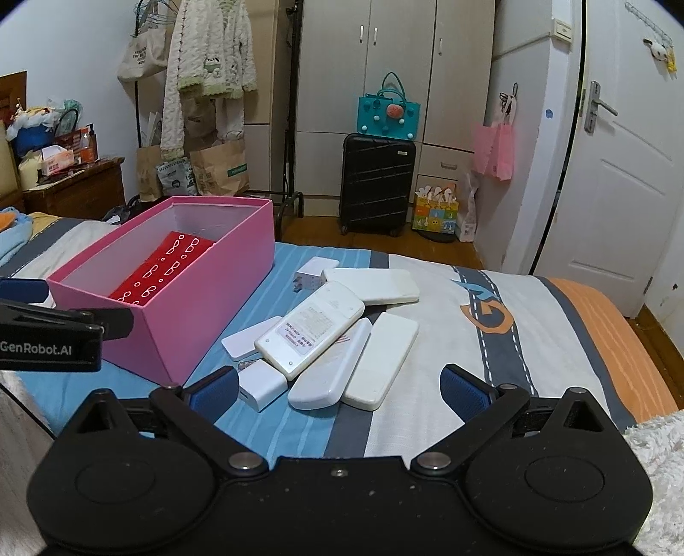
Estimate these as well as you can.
closest to lens, the point at (x=72, y=348) or the point at (x=305, y=398):
the point at (x=72, y=348)
the point at (x=70, y=219) to the pink box at (x=204, y=300) dist:
77.9 cm
